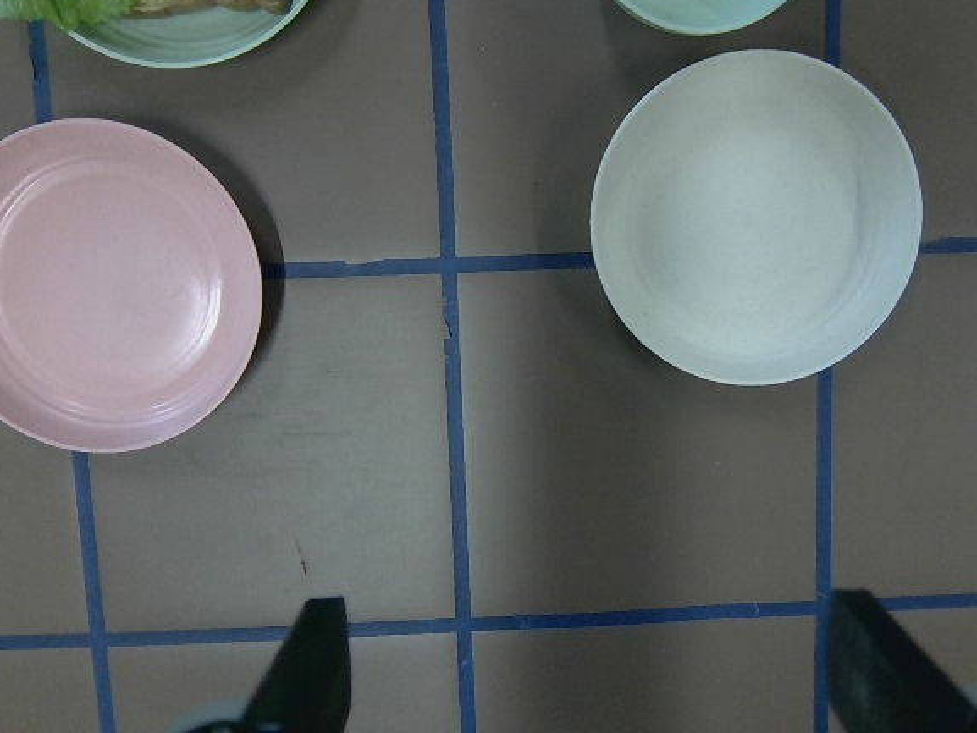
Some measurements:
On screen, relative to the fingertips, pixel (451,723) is lower.
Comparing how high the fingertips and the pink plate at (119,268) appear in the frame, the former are lower.
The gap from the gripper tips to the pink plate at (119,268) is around 0.432 meters.
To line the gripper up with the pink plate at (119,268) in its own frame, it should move 0.263 meters left and 0.061 meters up.
